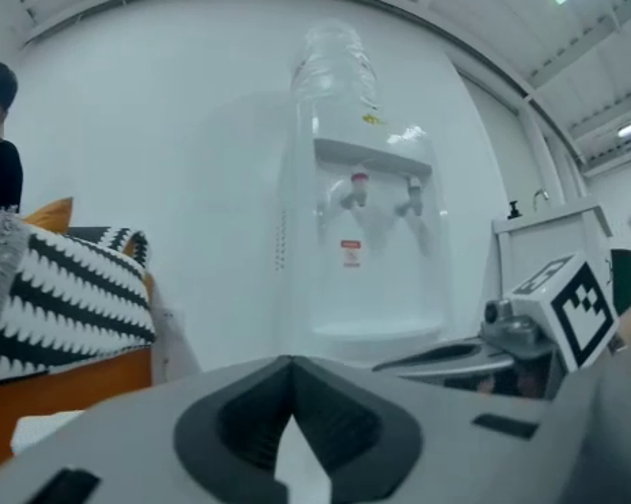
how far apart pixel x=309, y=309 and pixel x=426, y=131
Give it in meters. Around 1.012 meters.
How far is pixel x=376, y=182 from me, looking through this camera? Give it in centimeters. Around 36.4 centimeters.
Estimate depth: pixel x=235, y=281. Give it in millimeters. Estimated at 545 millimeters.
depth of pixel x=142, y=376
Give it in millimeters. Somewhere near 376 millimeters.
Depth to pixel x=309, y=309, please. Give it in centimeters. About 26.2 centimeters from the camera.
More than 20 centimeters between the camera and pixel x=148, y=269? yes
